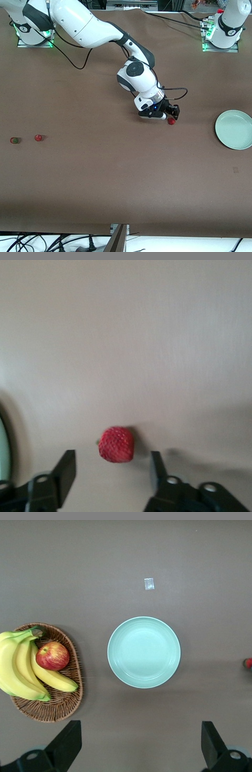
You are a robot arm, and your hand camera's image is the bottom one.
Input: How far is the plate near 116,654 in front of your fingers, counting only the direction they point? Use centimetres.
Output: 40 cm
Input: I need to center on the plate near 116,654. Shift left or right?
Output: left
